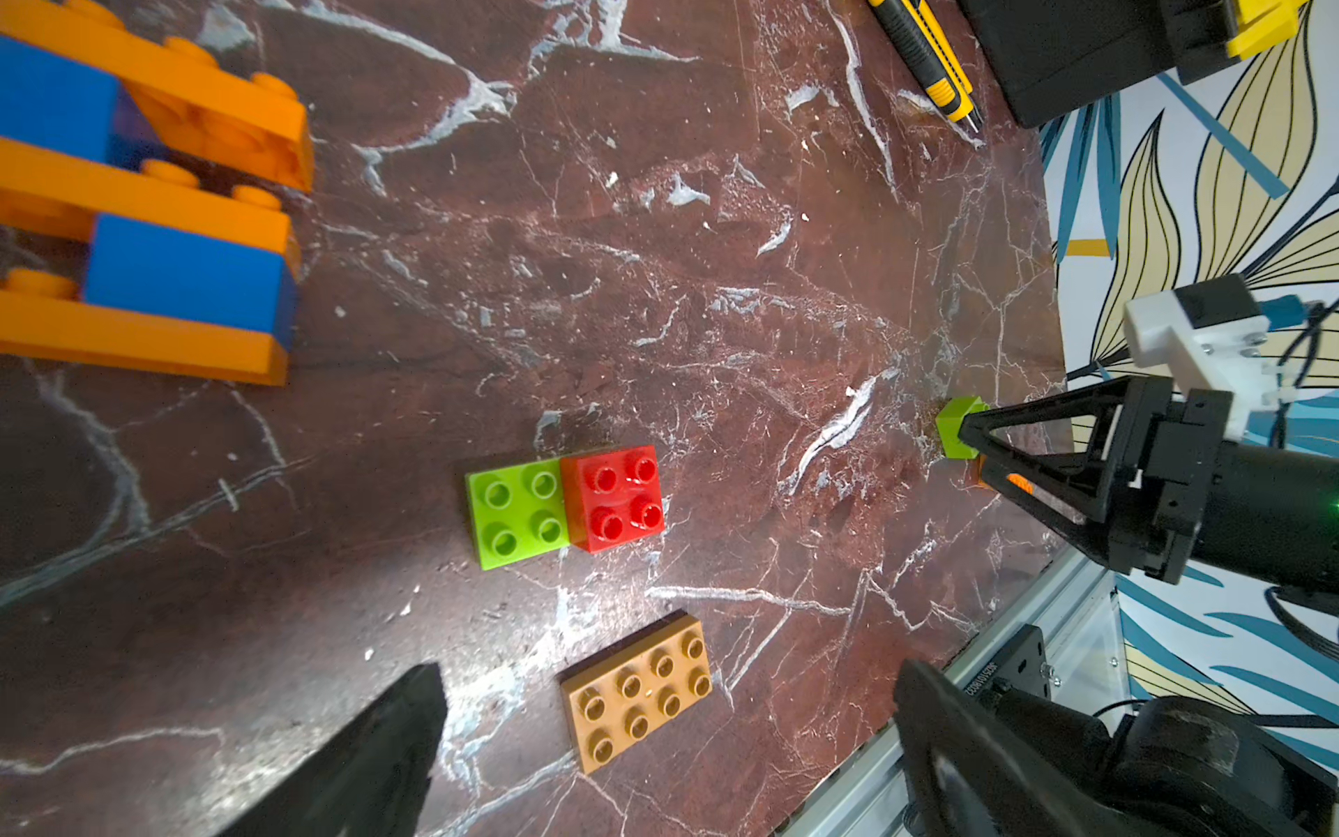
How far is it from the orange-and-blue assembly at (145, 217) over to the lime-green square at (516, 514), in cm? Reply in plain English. The lime-green square at (516, 514) lies at a distance from the orange-and-blue assembly at (145, 217) of about 11.6 centimeters.
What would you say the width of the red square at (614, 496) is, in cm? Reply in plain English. To grasp the red square at (614, 496), the gripper must open about 3.6 centimeters.
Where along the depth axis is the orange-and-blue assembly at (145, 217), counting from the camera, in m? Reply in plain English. The orange-and-blue assembly at (145, 217) sits 0.105 meters from the camera.
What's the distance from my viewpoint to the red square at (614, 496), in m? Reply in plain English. In this image, the depth of the red square at (614, 496) is roughly 0.169 meters.
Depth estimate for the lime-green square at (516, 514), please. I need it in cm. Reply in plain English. The lime-green square at (516, 514) appears at a camera distance of 16.7 centimeters.
